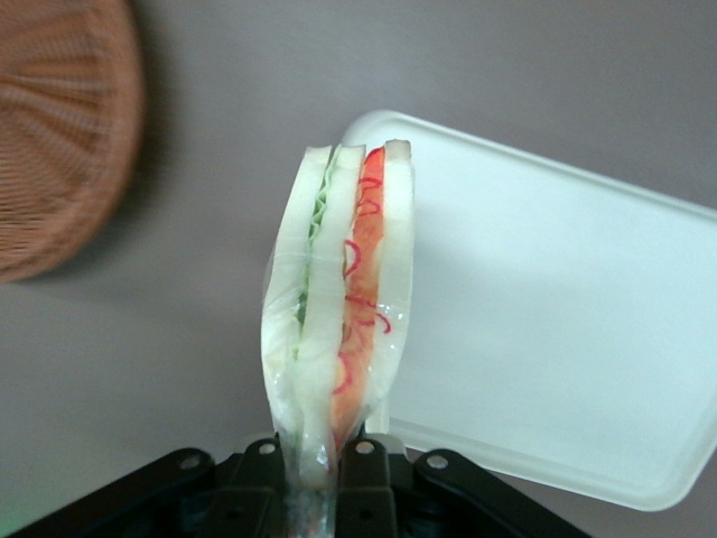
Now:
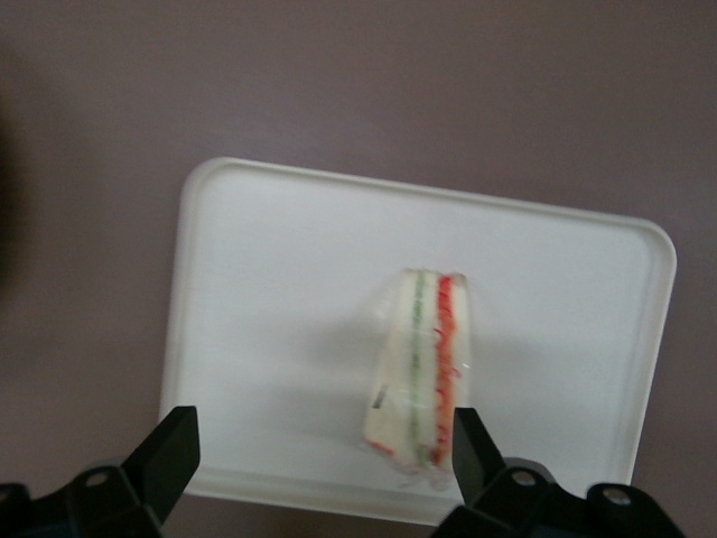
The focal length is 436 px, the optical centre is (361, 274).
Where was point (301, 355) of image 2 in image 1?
[427, 314]
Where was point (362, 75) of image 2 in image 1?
[548, 40]
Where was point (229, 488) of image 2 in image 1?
hidden
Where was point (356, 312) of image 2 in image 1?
[488, 281]
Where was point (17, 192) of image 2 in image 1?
[173, 115]
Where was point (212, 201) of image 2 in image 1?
hidden
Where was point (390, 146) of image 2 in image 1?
[559, 122]
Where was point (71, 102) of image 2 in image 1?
[237, 26]
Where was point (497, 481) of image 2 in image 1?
on the gripper
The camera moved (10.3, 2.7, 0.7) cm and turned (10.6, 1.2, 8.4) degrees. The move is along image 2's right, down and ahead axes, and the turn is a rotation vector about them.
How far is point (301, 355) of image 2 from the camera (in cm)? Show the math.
Match in image 1: (427, 314)
Lens distortion: small
Corrected for the turn = (427, 314) rotated by (-10.6, -1.2, -8.4) degrees = (431, 387)
Disparity in x = 431 − 301 = 130 px
Pixels from centre = 431 − 361 = 70 px
Depth = (focal length × move right − pixels from centre × move ahead) / disparity = (436 × 10.3 − 70 × 0.7) / 130 = (4490.8 − 49) / 130 = 4441.8 / 130 = 34.2 cm
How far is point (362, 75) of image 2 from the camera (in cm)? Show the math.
Match in image 1: (548, 40)
Lens distortion: small
Corrected for the turn = (548, 40) rotated by (-10.6, -1.2, -8.4) degrees = (496, 115)
Disparity in x = 496 − 362 = 134 px
Pixels from centre = 496 − 361 = 135 px
Depth = (focal length × move right − pixels from centre × move ahead) / disparity = (436 × 10.3 − 135 × 0.7) / 134 = (4490.8 − 94.5) / 134 = 4396.3 / 134 = 32.8 cm
